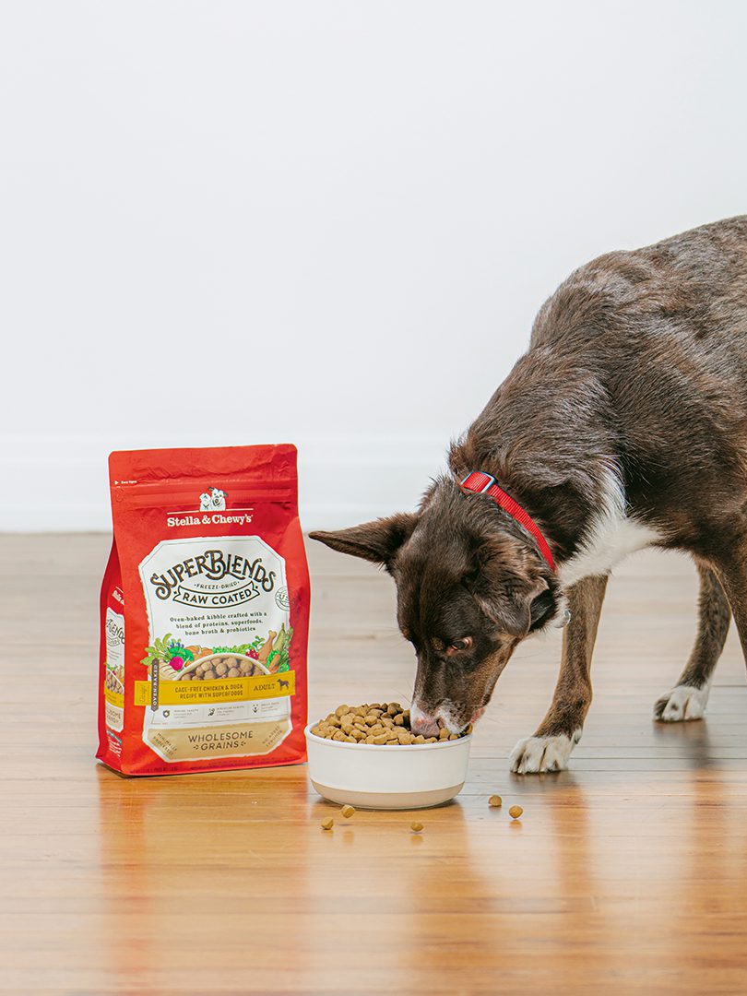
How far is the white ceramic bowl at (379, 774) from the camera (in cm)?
239.3
